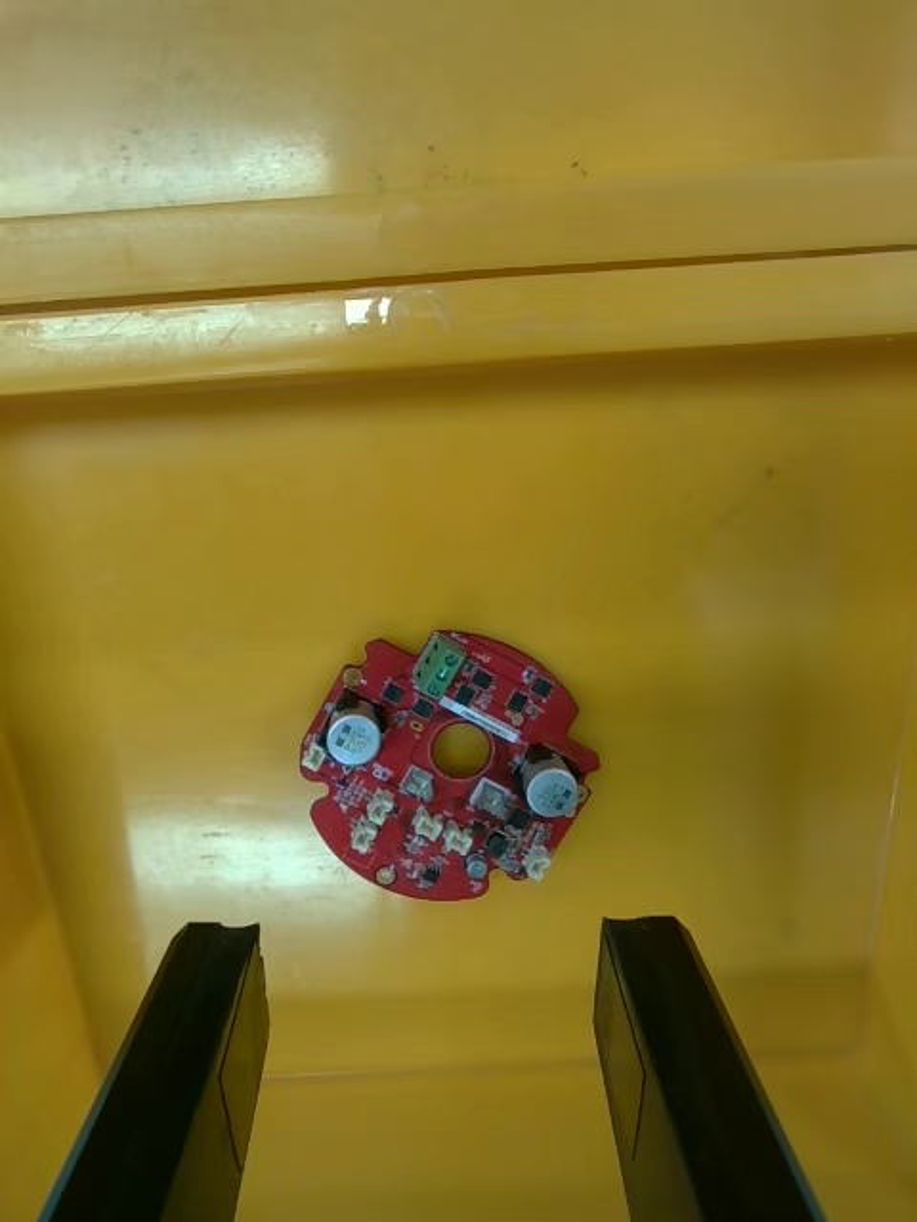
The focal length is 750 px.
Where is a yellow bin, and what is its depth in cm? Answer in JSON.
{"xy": [591, 455], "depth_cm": 21.7}
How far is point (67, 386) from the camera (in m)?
0.150
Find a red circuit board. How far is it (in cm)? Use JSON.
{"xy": [516, 707], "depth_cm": 23.6}
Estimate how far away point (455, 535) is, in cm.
22.5
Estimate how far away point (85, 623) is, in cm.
23.5
